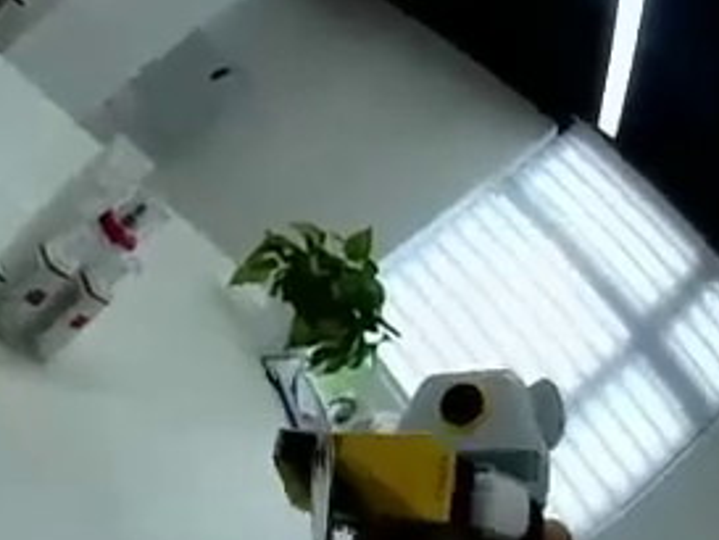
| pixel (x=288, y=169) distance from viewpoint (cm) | 311.5 |
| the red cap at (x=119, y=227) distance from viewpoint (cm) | 43.1 |
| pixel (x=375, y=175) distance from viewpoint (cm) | 303.1 |
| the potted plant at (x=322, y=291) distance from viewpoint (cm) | 123.7 |
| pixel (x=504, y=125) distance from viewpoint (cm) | 303.7 |
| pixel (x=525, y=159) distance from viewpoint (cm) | 296.2 |
